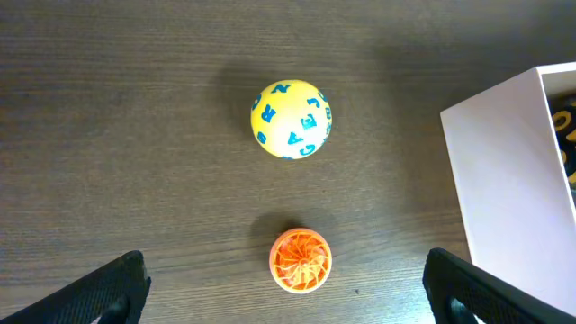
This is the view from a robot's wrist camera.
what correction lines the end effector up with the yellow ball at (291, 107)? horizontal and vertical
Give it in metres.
Right by 0.002 metres, then up by 0.014 metres.
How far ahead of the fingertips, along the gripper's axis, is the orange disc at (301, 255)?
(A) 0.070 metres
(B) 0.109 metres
B
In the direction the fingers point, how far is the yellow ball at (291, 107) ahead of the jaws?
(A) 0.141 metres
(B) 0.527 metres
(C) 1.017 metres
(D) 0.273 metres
A
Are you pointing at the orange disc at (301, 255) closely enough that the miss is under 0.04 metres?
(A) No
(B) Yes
A
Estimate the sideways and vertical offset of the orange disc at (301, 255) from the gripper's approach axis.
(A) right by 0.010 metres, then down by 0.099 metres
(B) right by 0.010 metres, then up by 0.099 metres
A
